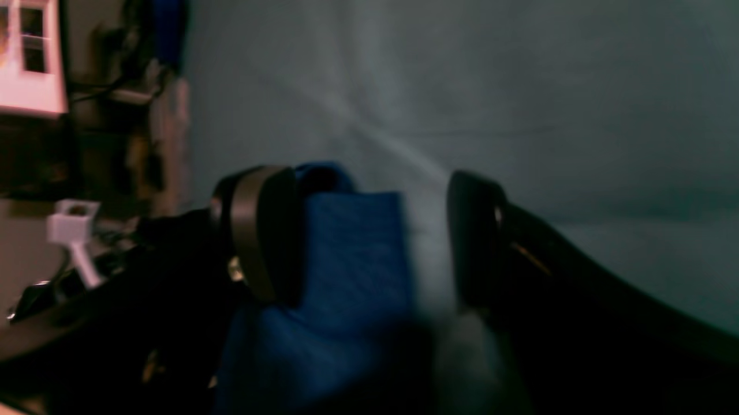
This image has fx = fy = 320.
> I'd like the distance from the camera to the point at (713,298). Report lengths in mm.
70 mm
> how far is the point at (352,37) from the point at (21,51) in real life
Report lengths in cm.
78.5 cm
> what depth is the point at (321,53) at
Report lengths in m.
0.191 m
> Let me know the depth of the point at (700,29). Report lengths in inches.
2.8 in
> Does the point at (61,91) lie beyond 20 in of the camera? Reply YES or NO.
YES
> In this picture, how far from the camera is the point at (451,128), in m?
0.122 m
